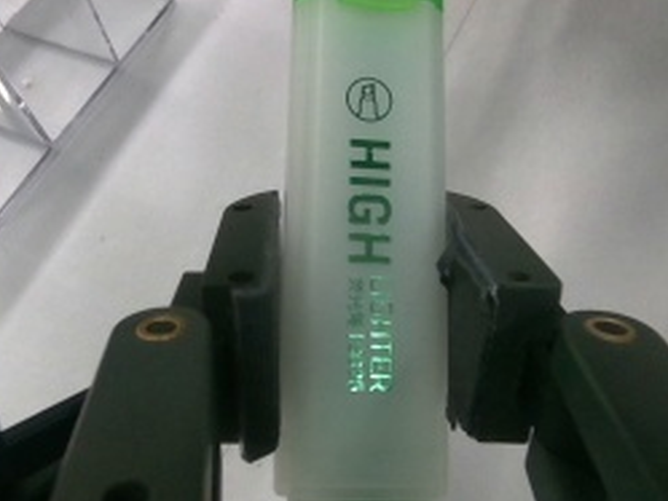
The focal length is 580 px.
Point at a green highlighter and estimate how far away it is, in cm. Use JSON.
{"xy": [363, 451], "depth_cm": 7.4}
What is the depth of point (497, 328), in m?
0.072
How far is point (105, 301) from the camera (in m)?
0.173
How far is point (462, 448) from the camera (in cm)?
14.6
